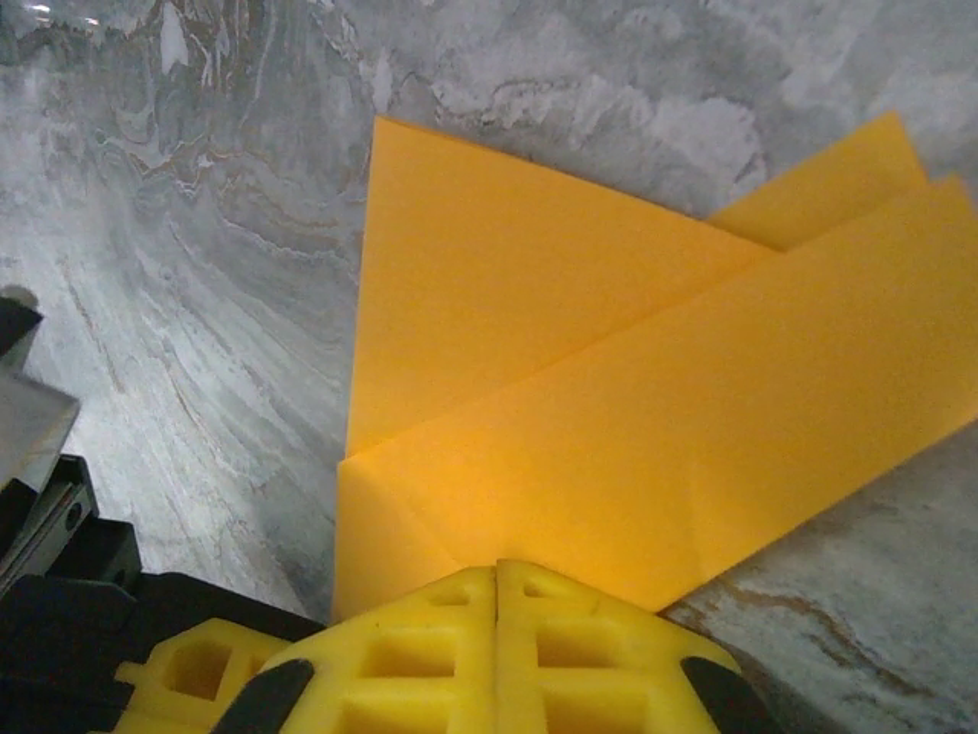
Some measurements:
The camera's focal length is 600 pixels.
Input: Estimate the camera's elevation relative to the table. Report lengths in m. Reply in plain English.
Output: It's 0.063m up.
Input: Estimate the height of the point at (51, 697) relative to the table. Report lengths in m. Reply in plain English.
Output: It's 0.056m up.
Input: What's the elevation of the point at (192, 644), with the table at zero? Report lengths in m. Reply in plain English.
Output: Its height is 0.035m.
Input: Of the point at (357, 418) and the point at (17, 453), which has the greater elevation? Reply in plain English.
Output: It's the point at (17, 453).
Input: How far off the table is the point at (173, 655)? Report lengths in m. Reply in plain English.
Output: Its height is 0.039m.
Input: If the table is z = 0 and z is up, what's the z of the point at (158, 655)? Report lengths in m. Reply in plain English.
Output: It's 0.041m up.
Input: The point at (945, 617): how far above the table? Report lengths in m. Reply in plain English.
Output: Its height is 0.000m.
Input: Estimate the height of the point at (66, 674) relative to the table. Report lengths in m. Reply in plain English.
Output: Its height is 0.054m.
